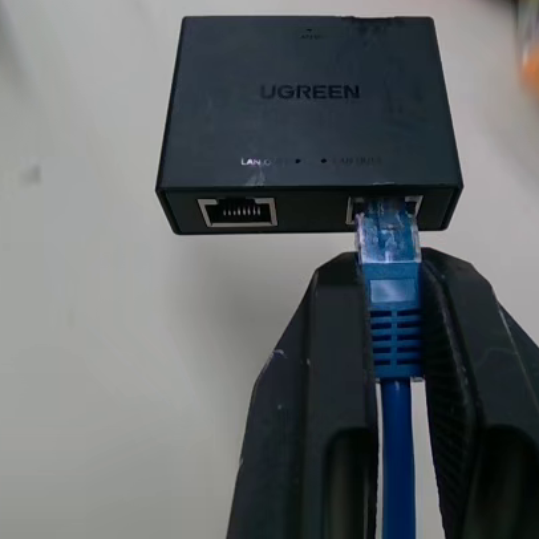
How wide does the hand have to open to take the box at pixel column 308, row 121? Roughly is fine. About 0.06 m, judging by the image.
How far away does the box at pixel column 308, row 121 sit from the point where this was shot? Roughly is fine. About 0.10 m.
